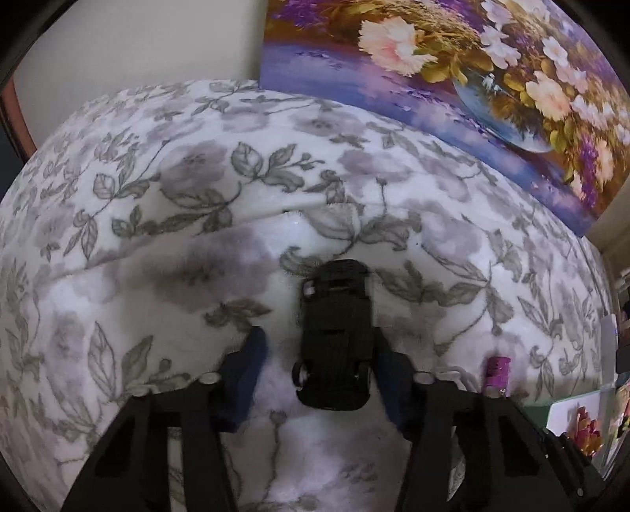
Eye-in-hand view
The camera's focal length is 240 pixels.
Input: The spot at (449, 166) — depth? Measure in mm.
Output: ~212 mm
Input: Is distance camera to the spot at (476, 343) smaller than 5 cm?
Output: no
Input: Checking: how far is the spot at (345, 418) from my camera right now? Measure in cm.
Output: ~11.0 cm
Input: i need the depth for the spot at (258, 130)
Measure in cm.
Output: ~19.8 cm
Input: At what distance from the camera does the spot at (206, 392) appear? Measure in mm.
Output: ~69 mm
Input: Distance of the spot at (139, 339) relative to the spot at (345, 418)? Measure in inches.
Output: ~4.9 in
